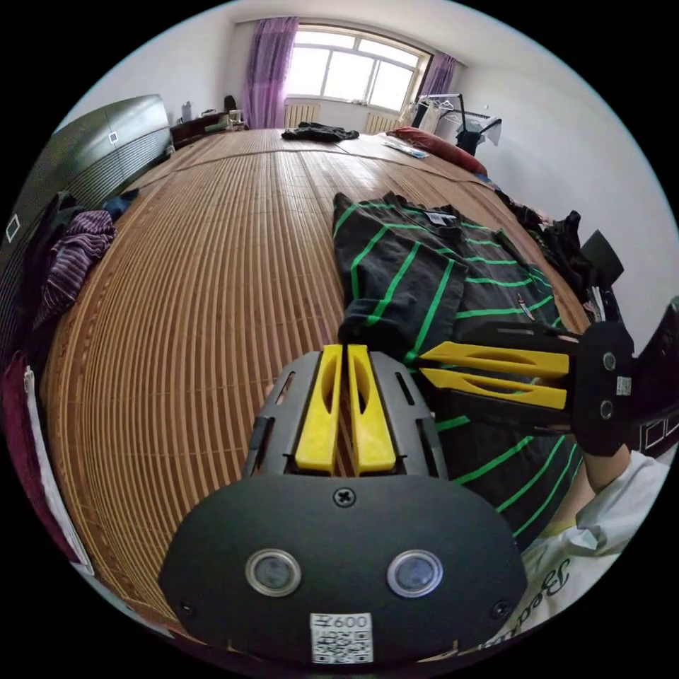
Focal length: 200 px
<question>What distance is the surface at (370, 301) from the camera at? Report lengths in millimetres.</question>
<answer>266 millimetres</answer>
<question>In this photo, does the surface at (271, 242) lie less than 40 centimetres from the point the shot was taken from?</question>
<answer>yes</answer>
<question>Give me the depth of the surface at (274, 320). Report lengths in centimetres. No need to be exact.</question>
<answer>25 centimetres</answer>
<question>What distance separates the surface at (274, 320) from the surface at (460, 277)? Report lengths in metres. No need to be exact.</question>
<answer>0.34 metres</answer>
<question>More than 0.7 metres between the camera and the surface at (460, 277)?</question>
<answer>no</answer>
